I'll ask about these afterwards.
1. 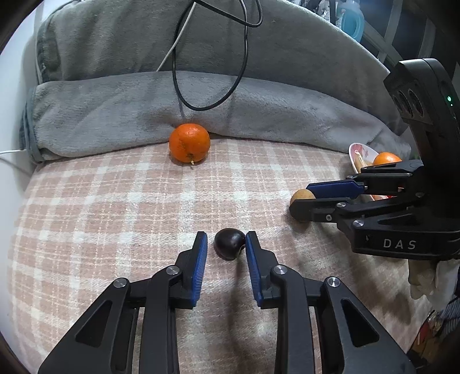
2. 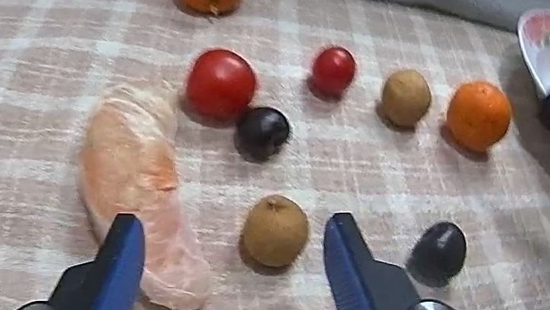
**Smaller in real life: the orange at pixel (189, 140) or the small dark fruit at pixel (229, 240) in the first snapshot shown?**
the small dark fruit

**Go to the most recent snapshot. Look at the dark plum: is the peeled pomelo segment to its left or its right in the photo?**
left

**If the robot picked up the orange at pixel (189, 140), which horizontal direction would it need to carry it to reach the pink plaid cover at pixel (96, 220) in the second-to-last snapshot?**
left

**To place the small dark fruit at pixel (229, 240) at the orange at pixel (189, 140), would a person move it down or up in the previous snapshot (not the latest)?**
up

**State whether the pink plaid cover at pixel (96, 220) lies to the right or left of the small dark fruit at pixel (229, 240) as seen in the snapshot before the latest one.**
left

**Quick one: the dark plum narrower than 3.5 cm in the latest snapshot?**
yes

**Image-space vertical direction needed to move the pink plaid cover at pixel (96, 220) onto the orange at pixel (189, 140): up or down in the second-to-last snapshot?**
up

